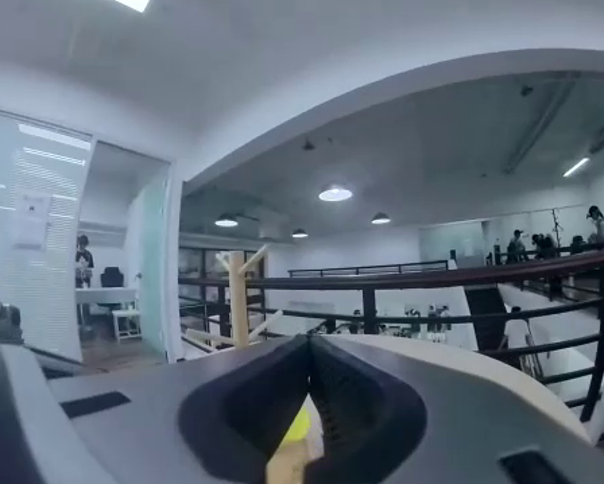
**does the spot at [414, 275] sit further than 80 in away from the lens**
no

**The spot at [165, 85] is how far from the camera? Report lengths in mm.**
That's 1914 mm.

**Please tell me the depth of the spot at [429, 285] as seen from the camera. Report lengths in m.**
Around 0.873 m.

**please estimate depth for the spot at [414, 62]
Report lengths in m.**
Maybe 0.879 m.

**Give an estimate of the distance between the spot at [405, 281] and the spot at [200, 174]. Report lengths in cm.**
Roughly 228.4 cm.

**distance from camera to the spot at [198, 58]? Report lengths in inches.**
Looks like 66.2 in.

